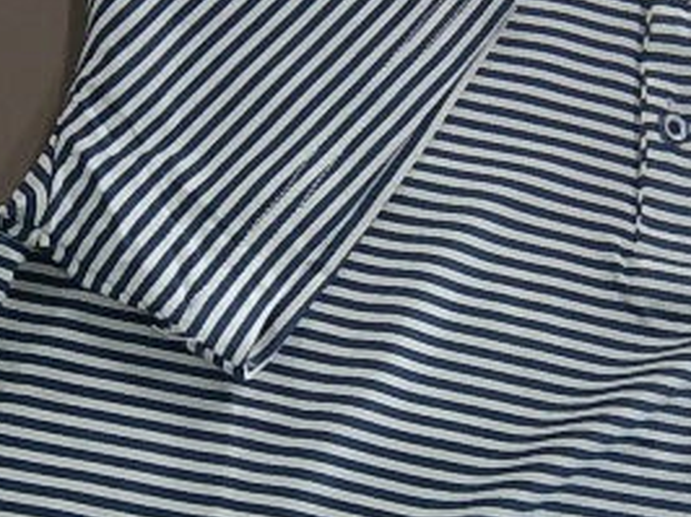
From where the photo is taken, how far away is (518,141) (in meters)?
0.404

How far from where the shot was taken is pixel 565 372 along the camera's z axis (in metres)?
0.385

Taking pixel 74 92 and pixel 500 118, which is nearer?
pixel 74 92

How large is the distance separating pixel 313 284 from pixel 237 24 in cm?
8.8

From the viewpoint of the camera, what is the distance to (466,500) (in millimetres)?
363

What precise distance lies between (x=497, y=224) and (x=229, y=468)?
0.116 m

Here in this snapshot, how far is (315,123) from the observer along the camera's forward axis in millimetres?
385

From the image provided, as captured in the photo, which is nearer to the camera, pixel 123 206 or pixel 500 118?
pixel 123 206

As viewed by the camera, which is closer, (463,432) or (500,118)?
(463,432)

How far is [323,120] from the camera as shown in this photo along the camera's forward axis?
1.267ft

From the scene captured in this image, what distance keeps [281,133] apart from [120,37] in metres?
0.057

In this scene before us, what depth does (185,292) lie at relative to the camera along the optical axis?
1.140 ft

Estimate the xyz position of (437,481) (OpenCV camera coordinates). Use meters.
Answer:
(0.028, 0.067, 0.363)

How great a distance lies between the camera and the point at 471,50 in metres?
0.407

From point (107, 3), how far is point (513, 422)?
0.178 metres

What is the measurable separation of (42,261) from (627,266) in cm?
18.4

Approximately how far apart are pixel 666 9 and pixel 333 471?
0.648 feet

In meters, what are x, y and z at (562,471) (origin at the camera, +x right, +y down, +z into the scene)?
(0.065, 0.065, 0.370)

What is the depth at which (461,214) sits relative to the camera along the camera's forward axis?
0.387 metres

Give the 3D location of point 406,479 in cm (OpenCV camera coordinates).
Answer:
(1.8, 6.6, 36.0)

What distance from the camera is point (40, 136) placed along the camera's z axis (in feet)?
1.194
